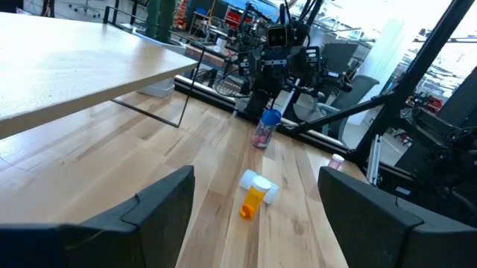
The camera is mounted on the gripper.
How far forward is the small orange bottle, measured from the fingertips along where the gripper points?
Options: 27 centimetres | 19 centimetres | 37 centimetres
19 centimetres
How far above or below the gripper's pointing line is the small orange bottle in the wrist camera image?
Options: 12 centimetres up | 12 centimetres down
12 centimetres down
